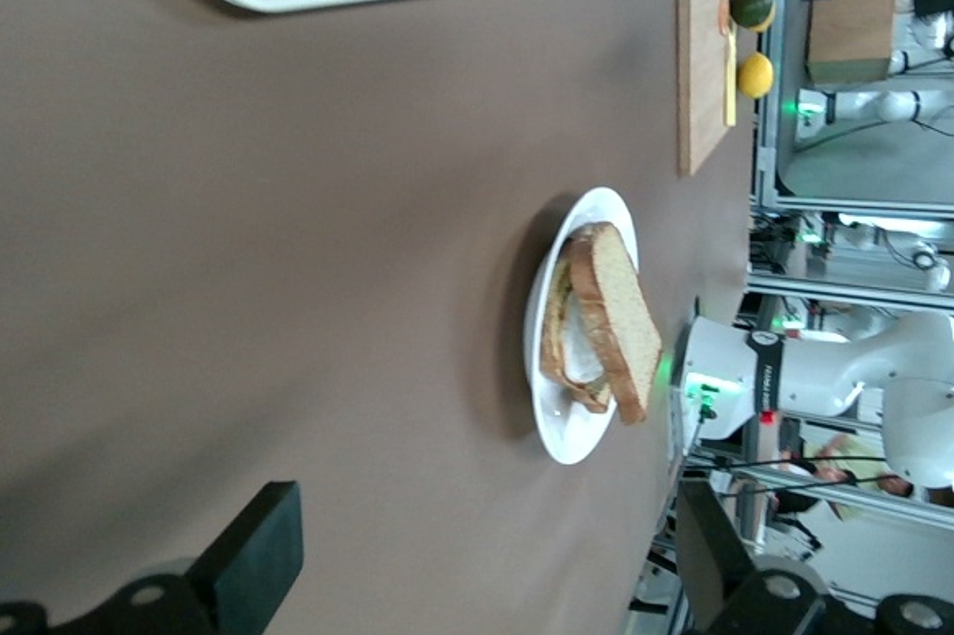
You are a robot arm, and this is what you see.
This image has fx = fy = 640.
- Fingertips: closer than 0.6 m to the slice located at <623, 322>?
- Yes.
